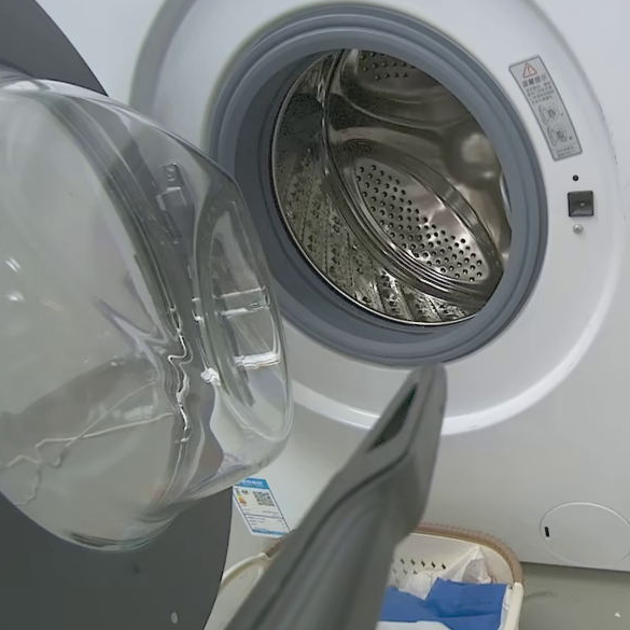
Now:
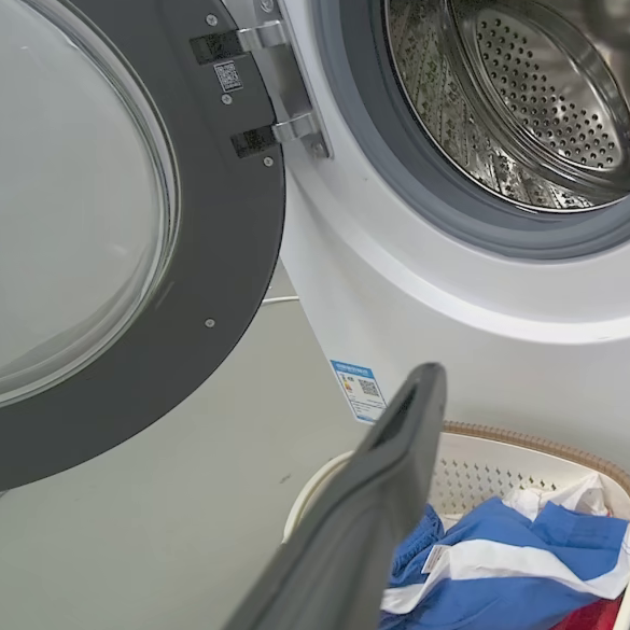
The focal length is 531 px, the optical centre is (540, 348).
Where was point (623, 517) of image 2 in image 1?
[503, 582]
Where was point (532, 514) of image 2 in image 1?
[424, 593]
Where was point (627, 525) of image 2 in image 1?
[506, 587]
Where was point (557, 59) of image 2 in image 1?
[427, 195]
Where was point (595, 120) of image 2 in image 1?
[463, 242]
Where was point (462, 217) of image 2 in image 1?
[345, 335]
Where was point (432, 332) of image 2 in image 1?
[324, 437]
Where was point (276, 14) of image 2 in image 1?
[176, 182]
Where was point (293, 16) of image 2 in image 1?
[192, 183]
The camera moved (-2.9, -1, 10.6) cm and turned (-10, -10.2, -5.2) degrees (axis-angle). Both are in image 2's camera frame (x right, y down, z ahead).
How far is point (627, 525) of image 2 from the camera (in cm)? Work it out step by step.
Same point in image 1: (506, 587)
Lens distortion: small
Without the rotation = (506, 587) rotated by (10, 10.2, 5.2) degrees = (584, 483)
Disparity in x = 584 − 627 = -43 px
Pixels from centre = 584 − 540 = 44 px
Depth = (focal length × move right − pixels from centre × move ahead) ÷ disparity = (531 × (-2.9) − 44 × 10.6) ÷ (-43) = (-1539.9 − 466.4) ÷ (-43) = -2006.3 ÷ (-43) = 46.7 cm
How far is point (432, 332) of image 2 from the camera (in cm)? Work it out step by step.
Same point in image 1: (324, 437)
Lens distortion: small
Without the rotation = (324, 437) rotated by (10, 10.2, 5.2) degrees = (427, 327)
Disparity in x = 427 − 432 = -5 px, too small to triangulate
Estimated depth ≈ 57.3 cm
